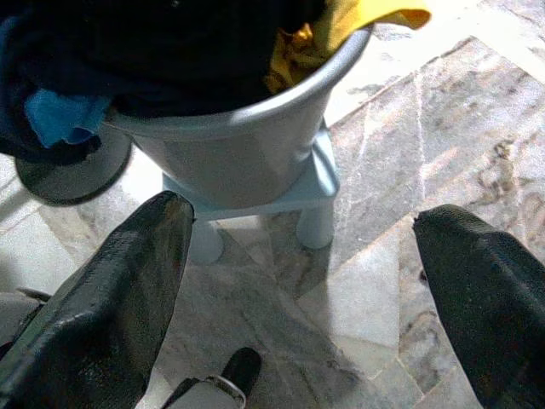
Checking the spot at pixel 495,270 against the spot at pixel 32,249, the farther from the camera turns out to be the spot at pixel 32,249.
As far as I can tell, the spot at pixel 203,43 is 23.1 cm from the camera.
Of the spot at pixel 470,68 and the spot at pixel 269,301, the lower depth value goes to the spot at pixel 269,301.
Along the camera's viewing axis, the spot at pixel 396,118 is 92.9 cm out.
